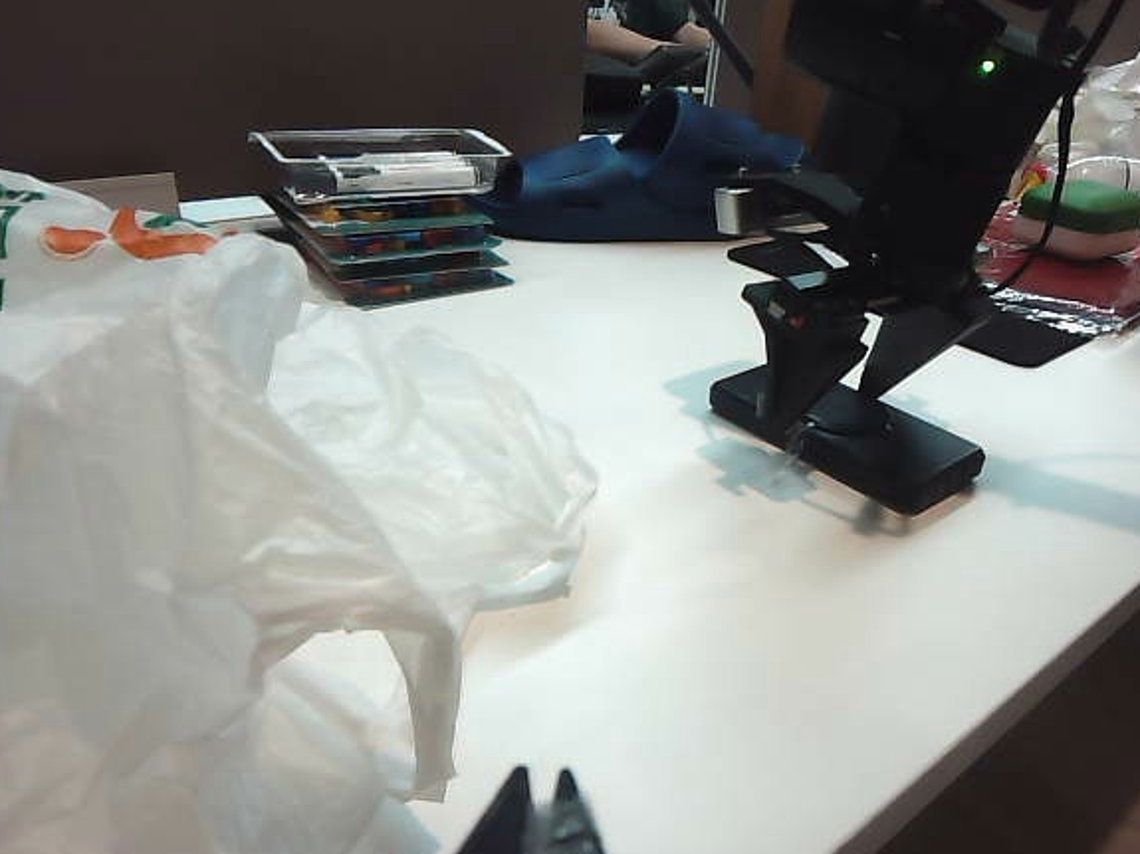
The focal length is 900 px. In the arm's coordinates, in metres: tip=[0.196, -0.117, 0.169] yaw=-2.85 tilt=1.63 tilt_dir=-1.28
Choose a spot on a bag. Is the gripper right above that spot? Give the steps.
Bag: at (256, 500)
Where the gripper would land: below the image
Offset right in the image ≈ -0.074 m
Offset up in the image ≈ 0.108 m
Image right, in the arm's axes = (cos(yaw), sin(yaw)) = (cos(-2.85), sin(-2.85)) = (-0.958, -0.287)
Image up, in the arm's axes = (-sin(yaw), cos(yaw)) = (0.287, -0.958)
Move = offset right × image right + offset up × image up = -0.074 × (-0.958, -0.287) + 0.108 × (0.287, -0.958) = (0.102, -0.082) m
Goal = tip + move = (0.196, -0.117) + (0.102, -0.082) = (0.298, -0.199) m
Distance to move = √(0.102² + (-0.082)²) = 0.131 m
Lined up (within 0.02 m)? 0.131 ≥ 0.02, so no
